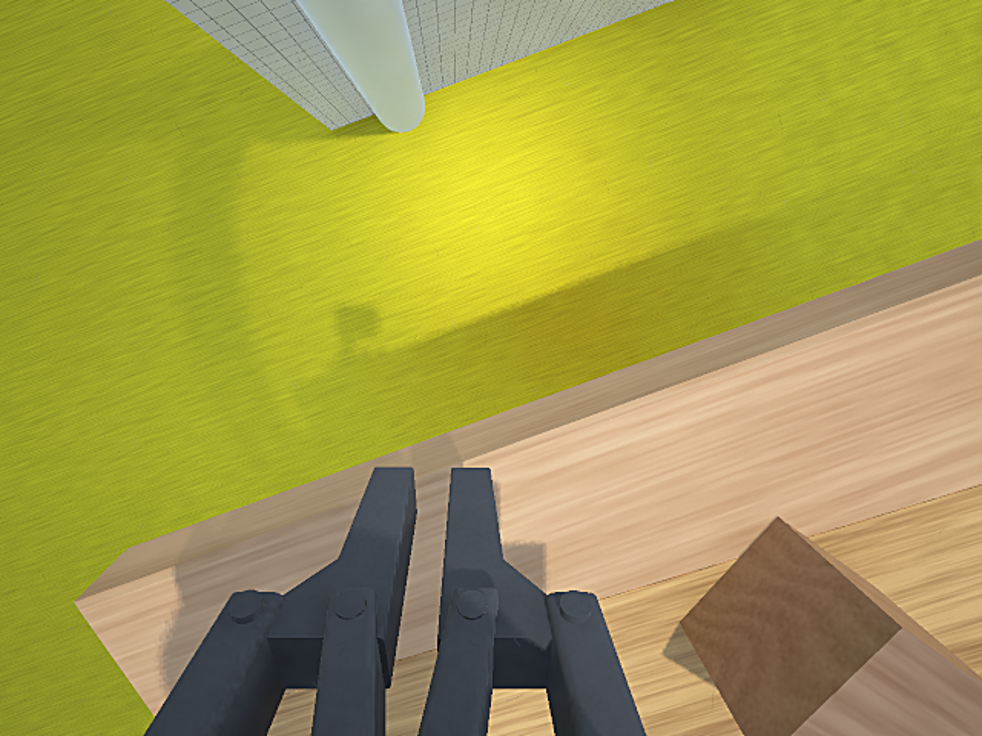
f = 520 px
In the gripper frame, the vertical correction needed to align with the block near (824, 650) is 4.0 centimetres down.
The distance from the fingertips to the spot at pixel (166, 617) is 9.9 centimetres.
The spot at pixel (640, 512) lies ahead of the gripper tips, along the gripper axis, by 2.6 centimetres.
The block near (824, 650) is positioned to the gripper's right.
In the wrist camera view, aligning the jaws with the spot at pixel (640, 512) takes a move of 5.5 centimetres right and 3.4 centimetres down.
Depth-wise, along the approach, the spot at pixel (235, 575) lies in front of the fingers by 1.6 centimetres.
